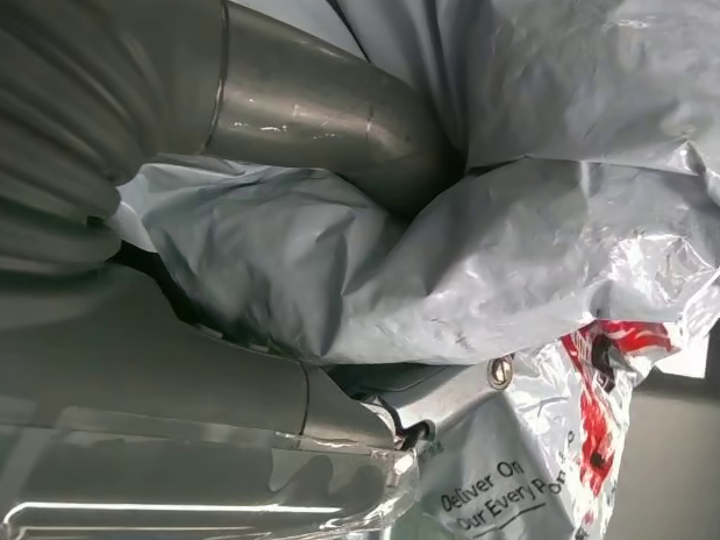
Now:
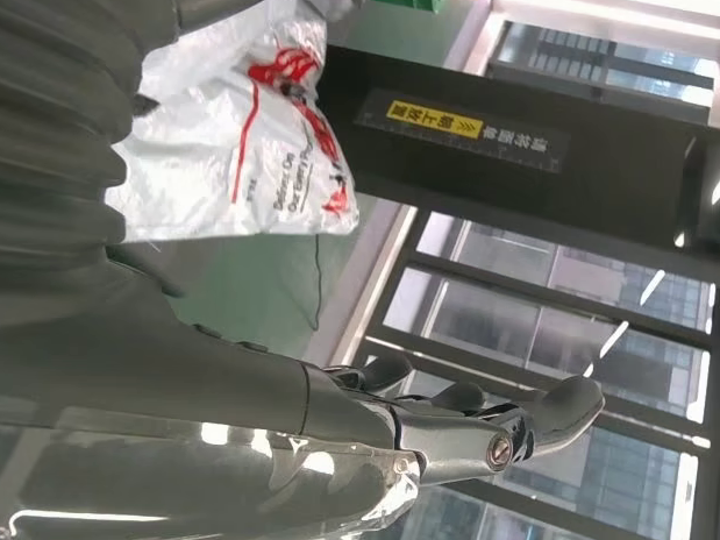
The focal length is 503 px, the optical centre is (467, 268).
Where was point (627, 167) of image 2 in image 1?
out of view
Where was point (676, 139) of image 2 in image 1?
out of view
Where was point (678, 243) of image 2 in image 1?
out of view
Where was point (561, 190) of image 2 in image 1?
out of view
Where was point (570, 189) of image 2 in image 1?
out of view
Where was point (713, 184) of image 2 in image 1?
out of view
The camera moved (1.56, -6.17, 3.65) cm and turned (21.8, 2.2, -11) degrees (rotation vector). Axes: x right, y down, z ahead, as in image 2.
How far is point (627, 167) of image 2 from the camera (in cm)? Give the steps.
In image 1: out of view, so can't triangulate
Depth by eye ≈ 42.3 cm
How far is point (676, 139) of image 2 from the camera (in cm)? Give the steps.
In image 1: out of view, so can't triangulate
Depth by eye ≈ 43.0 cm
